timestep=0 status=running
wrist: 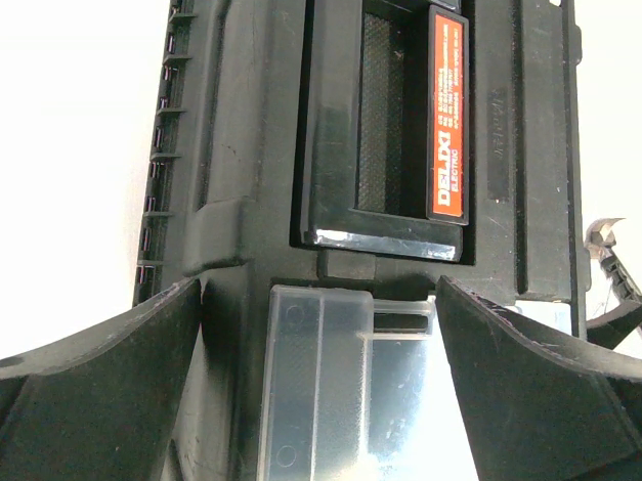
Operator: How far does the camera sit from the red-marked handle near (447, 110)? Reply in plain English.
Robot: Measured from the camera, the red-marked handle near (447, 110) is 16.3 centimeters away.
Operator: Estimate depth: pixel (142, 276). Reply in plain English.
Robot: From the viewpoint of this photo, pixel (142, 276) is 17.5 centimeters away.
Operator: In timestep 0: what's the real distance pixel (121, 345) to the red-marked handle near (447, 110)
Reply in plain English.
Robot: Taking depth into account, pixel (121, 345) and the red-marked handle near (447, 110) are 14.4 centimeters apart.
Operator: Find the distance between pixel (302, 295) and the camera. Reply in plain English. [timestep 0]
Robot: The distance from the camera to pixel (302, 295) is 12.9 centimeters.
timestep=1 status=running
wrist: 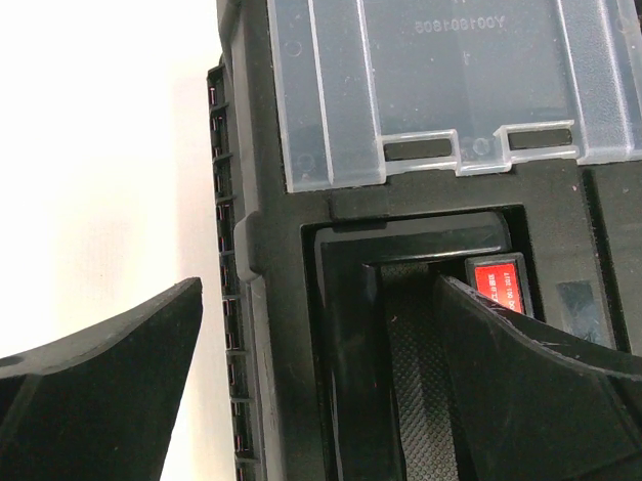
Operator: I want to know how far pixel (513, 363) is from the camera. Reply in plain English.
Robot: From the lens, pixel (513, 363) is about 9.0 centimeters away.
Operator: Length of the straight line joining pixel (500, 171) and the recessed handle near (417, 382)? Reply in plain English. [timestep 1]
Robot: Going straight from pixel (500, 171) to the recessed handle near (417, 382) covers 7.8 centimeters.
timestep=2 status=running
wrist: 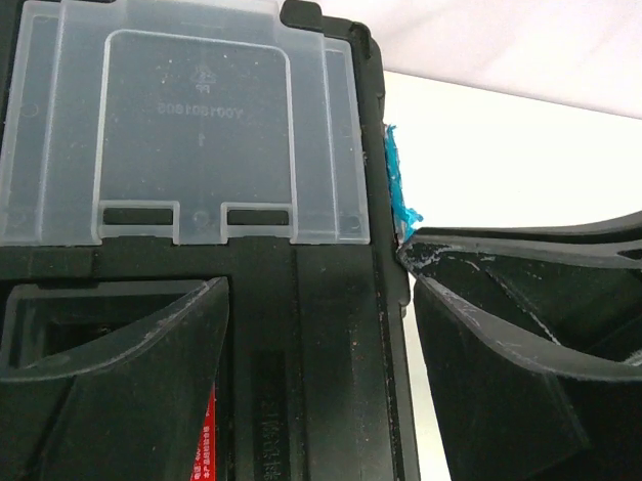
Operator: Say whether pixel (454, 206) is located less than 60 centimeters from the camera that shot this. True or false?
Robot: True
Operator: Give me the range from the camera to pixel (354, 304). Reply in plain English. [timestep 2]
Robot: The distance between the camera and pixel (354, 304) comes out to 17.6 centimeters.
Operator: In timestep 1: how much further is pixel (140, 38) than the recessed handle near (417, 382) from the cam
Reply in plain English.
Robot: Behind the recessed handle near (417, 382), at a greater camera distance, sits pixel (140, 38), by 20.5 centimeters.
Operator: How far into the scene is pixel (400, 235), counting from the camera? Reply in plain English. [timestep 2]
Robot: The estimated depth of pixel (400, 235) from the camera is 19.1 centimeters.
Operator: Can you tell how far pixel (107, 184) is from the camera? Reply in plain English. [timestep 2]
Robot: The distance from the camera to pixel (107, 184) is 16.0 centimeters.
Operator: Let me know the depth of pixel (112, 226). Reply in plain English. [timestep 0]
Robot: Pixel (112, 226) lies at roughly 27.7 centimeters from the camera.
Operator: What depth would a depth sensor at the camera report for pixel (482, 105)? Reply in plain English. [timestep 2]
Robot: The depth of pixel (482, 105) is 47.4 centimeters.
